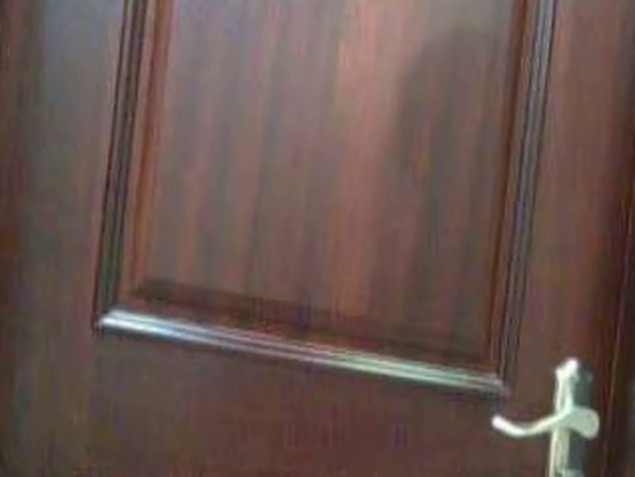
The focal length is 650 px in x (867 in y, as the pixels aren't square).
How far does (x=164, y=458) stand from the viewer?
656 millimetres

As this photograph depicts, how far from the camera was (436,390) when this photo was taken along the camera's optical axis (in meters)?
0.677

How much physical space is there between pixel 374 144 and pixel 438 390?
0.680 feet

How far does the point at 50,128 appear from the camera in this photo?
0.668 meters

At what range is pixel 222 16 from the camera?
0.691m

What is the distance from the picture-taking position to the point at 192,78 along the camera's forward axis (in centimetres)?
68.4

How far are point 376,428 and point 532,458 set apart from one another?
0.174 meters

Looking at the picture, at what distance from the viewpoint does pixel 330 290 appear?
2.228 feet

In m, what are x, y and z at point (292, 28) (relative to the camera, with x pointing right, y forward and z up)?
(-0.023, 0.695, 0.161)

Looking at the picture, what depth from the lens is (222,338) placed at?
0.668m

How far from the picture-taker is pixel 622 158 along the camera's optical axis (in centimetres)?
70.6

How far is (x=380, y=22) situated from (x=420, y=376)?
28.4 centimetres

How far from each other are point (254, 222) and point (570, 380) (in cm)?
36.3

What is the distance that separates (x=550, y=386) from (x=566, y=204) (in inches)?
5.93

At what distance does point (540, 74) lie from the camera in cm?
70.8

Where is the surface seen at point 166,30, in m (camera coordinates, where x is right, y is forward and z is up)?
(-0.150, 0.685, 0.155)

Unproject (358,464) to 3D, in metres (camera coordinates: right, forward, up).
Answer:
(0.045, 0.667, -0.179)

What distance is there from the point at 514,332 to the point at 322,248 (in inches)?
8.62
